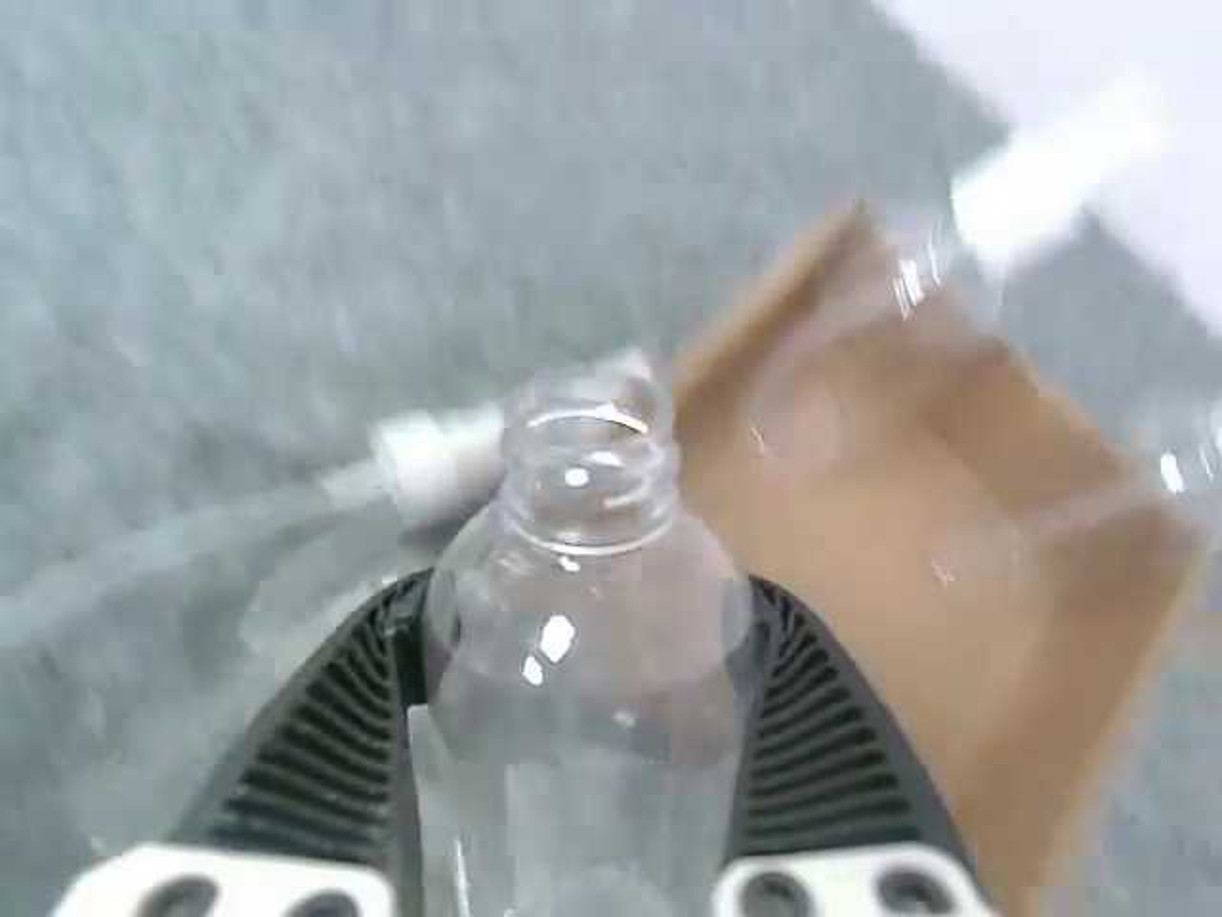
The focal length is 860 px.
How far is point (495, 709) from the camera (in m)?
0.109
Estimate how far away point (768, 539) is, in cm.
34.7
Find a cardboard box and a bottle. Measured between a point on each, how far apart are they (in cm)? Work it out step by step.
Cardboard box: at (1007, 673), depth ≈ 35.3 cm
Bottle: at (592, 654), depth ≈ 10.8 cm
Difference in the image plane ≈ 17.1 cm
Depth difference = 35.3 - 10.8 = 24.5 cm
Distance = sqrt(difference in the image plane^2 + depth difference^2) = sqrt(17.1^2 + 24.5^2) = 29.9 cm
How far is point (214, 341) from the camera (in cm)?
27.7
